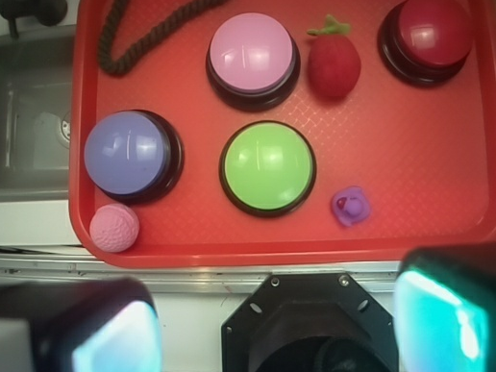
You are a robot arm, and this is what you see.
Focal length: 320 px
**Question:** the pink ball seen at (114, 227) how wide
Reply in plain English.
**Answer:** For the pink ball seen at (114, 227), the width is 39 mm.

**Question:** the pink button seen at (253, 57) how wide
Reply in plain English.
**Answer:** For the pink button seen at (253, 57), the width is 74 mm.

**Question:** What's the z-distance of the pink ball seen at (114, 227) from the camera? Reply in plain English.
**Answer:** Relative to the camera, the pink ball seen at (114, 227) sits at a depth of 251 mm.

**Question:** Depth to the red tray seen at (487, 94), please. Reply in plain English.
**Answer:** The distance from the camera to the red tray seen at (487, 94) is 299 mm.

